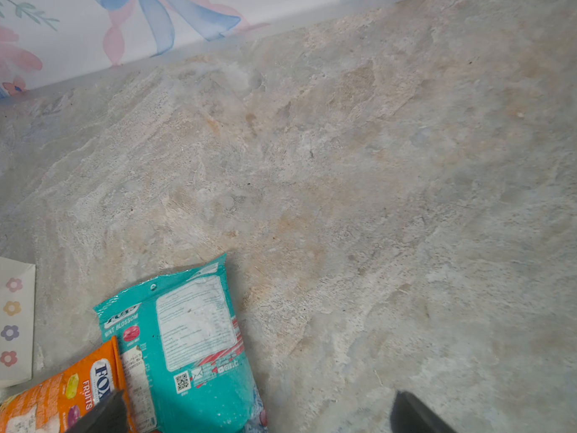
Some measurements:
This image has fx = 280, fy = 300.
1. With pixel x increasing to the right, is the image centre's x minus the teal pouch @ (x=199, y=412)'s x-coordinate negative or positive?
Positive
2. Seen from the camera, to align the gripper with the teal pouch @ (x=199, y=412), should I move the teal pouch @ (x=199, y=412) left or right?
Right
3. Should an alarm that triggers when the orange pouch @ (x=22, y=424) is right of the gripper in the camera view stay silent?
Yes
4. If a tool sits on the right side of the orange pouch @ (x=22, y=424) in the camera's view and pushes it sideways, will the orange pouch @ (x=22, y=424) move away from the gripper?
Yes
